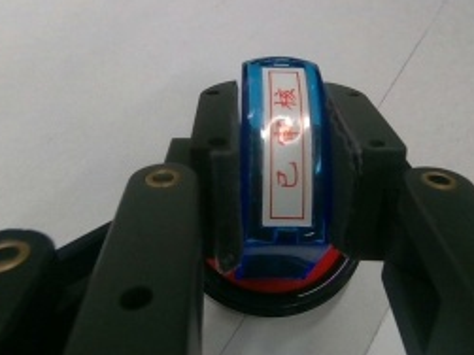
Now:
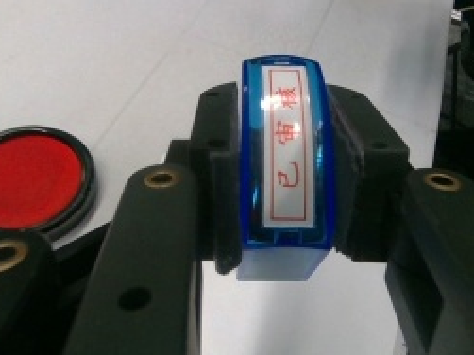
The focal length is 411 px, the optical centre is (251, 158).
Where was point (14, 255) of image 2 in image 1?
on the gripper
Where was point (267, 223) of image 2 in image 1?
moved
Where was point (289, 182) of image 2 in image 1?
moved
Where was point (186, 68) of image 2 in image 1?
[454, 55]
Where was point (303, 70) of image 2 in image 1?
moved
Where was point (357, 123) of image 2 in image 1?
on the gripper
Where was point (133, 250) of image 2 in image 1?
on the gripper
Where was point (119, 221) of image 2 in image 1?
on the gripper
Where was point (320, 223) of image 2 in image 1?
on the gripper
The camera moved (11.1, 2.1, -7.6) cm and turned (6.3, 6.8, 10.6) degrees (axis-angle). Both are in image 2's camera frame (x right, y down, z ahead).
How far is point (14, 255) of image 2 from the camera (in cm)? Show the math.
Same point in image 1: it moves with the camera, so can't triangulate
Estimated depth ≈ 6.3 cm
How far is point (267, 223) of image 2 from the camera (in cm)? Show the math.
Same point in image 1: it moved, so can't triangulate
Estimated depth ≈ 8.9 cm
